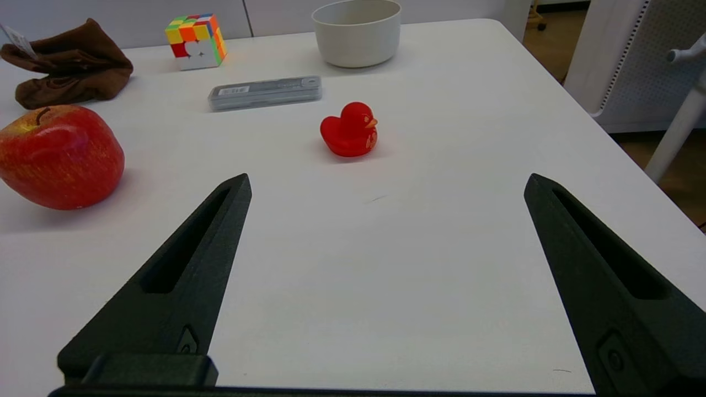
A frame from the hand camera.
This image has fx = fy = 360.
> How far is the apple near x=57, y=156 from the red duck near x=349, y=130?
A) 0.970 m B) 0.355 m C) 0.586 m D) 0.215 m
D) 0.215 m
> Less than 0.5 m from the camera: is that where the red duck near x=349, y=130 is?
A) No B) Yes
B) Yes
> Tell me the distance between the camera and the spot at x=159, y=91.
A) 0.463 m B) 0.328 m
A) 0.463 m
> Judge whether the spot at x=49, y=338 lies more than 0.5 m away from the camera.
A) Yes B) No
B) No
